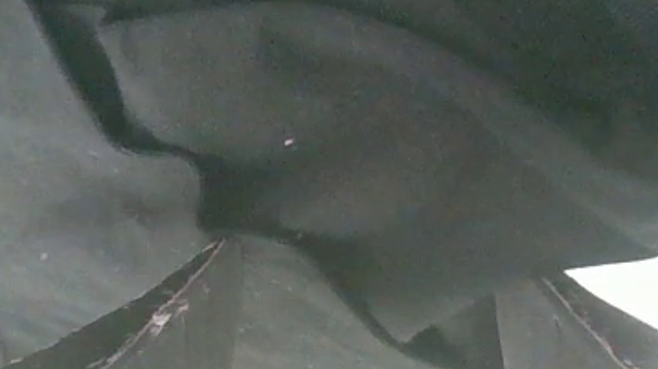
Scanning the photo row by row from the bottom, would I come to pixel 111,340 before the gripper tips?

yes

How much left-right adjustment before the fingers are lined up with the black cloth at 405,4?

8 millimeters right

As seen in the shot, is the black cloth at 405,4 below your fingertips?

no

